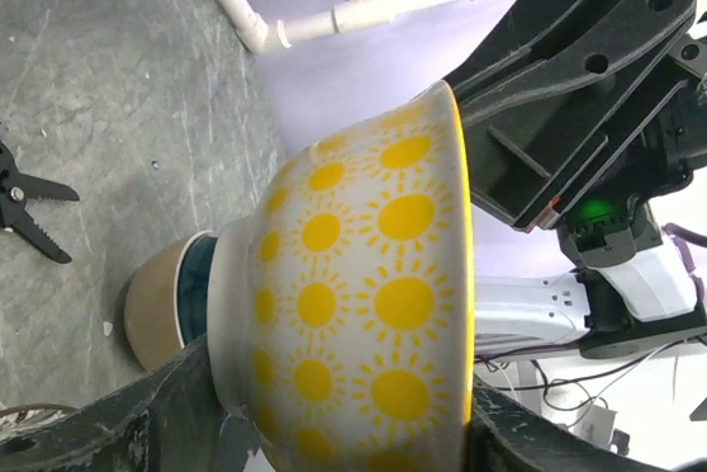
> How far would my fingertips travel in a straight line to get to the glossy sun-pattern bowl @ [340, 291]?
5.0 centimetres
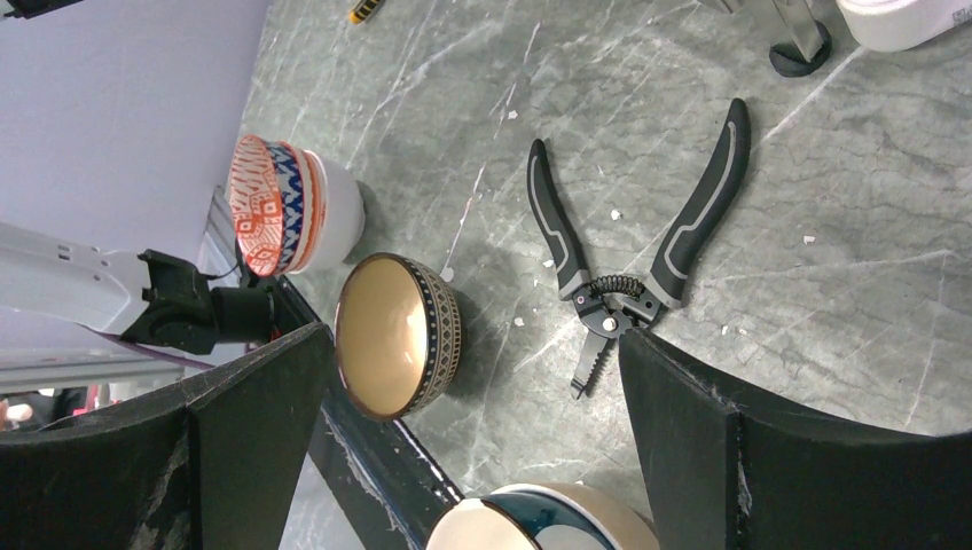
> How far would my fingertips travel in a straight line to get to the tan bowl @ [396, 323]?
24.2 centimetres
